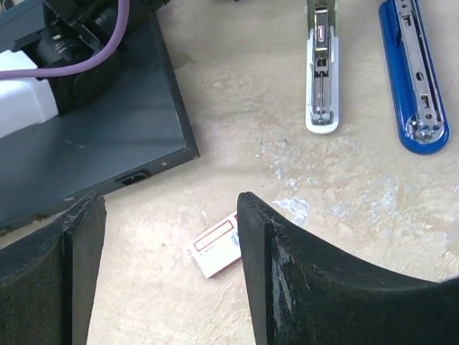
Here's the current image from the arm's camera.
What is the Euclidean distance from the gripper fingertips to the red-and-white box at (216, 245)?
9.1 inches.
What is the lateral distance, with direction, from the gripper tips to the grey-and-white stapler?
Right: 5.4 inches.
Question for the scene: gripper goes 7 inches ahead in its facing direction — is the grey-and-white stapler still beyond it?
Yes.
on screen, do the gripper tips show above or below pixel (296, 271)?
Above.
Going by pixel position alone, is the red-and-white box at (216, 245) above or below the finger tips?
Below.
